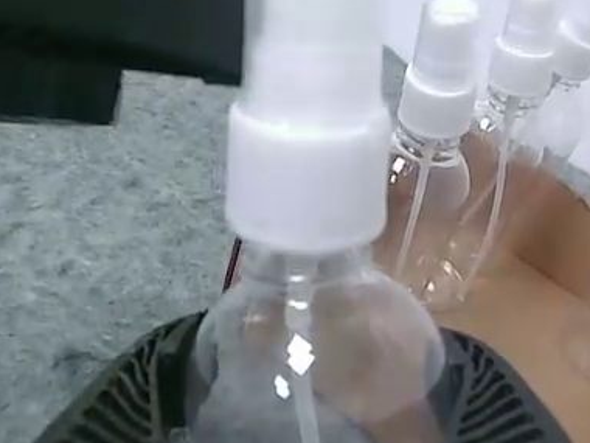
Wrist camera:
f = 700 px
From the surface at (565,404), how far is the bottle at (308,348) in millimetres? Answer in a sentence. The surface at (565,404) and the bottle at (308,348) sit about 228 millimeters from each other.
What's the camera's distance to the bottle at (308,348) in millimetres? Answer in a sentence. The bottle at (308,348) is at a depth of 112 millimeters.
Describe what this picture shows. A clear bottle with a white top sits between two dark ridged gripper fingers, with more similar bottles in a brown box behind it and a grey speckled surface to the left.
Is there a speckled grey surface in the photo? Yes, there is a speckled grey surface on the left side.
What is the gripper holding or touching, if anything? It is holding a clear bottle with a white top.
